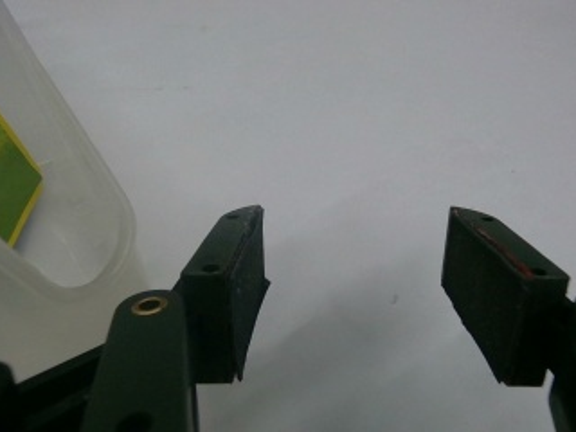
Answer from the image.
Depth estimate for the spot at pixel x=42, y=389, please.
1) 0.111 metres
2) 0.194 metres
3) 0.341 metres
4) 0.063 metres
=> 4)
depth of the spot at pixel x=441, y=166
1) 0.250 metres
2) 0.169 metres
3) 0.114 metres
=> 2)
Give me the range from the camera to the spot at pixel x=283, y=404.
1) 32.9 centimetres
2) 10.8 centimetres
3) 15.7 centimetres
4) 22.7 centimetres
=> 2)
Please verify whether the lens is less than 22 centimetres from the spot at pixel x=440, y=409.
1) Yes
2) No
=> 1)
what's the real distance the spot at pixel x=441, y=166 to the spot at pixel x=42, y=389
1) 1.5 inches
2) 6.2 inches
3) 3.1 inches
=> 2)
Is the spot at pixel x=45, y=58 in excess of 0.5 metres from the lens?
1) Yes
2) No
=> 2)
